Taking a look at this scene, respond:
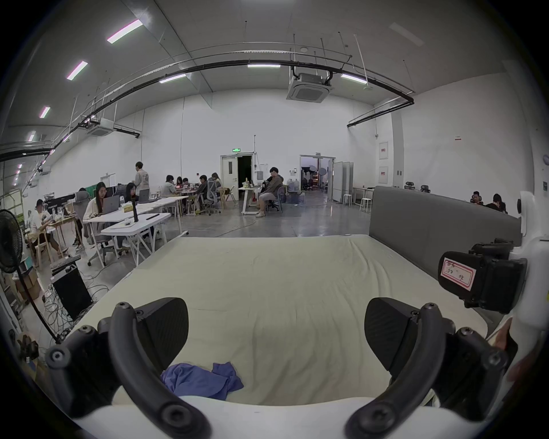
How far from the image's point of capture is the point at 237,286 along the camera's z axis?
2.527 feet

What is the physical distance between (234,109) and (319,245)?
24.663 ft

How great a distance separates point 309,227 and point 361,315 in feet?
9.216

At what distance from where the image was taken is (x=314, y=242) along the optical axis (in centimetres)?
132.4

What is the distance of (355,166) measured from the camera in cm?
602.4

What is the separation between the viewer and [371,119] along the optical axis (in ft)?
16.650

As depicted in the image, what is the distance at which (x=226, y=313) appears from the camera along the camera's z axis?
58.8cm

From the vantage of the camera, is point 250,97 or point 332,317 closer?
point 332,317

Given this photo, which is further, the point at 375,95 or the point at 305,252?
the point at 375,95

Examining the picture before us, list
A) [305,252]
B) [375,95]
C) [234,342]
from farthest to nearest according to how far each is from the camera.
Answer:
[375,95], [305,252], [234,342]

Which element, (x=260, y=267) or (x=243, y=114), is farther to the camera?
(x=243, y=114)

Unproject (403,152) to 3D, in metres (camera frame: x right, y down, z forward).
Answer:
(4.975, -2.614, 4.649)

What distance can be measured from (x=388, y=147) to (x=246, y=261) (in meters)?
6.879

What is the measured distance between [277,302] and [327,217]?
370.8 cm

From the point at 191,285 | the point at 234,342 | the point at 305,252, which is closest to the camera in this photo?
the point at 234,342

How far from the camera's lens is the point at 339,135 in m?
6.066

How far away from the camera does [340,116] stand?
578.2cm

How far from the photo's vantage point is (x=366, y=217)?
13.481ft

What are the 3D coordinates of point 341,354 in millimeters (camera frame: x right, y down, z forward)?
(214, 434, 377)

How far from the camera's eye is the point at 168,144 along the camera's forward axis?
6.112m

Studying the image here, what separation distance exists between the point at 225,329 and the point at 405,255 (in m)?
1.302

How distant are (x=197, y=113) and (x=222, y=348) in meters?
8.404

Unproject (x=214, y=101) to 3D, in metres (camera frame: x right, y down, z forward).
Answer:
(-2.798, -5.501, 5.876)
